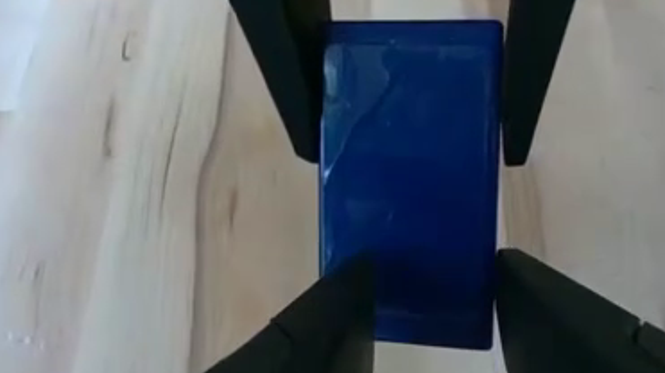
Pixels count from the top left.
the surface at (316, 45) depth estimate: 0.111 m.
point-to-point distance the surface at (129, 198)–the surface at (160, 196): 0.010 m.
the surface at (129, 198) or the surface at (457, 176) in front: The surface at (457, 176).
